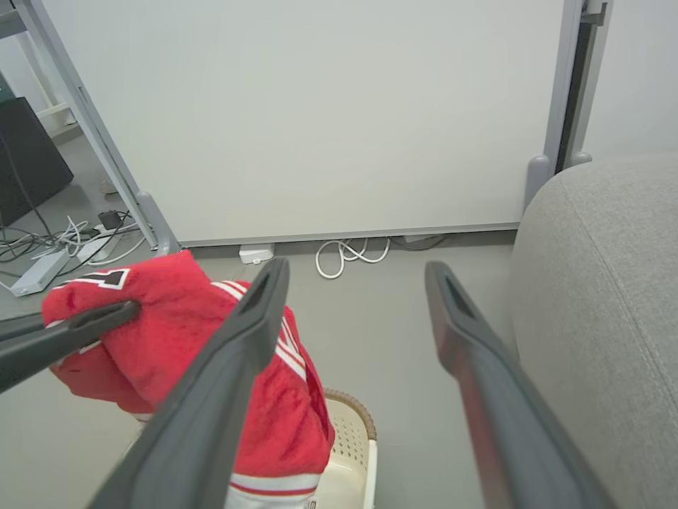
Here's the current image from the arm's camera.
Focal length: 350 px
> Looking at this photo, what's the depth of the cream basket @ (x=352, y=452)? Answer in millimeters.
475
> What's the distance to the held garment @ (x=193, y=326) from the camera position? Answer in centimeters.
18.3
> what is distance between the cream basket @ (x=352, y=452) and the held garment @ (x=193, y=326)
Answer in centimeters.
38.7
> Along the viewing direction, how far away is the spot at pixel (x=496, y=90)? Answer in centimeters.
62.7
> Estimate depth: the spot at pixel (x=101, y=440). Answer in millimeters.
640
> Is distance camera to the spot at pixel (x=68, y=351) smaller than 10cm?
No.
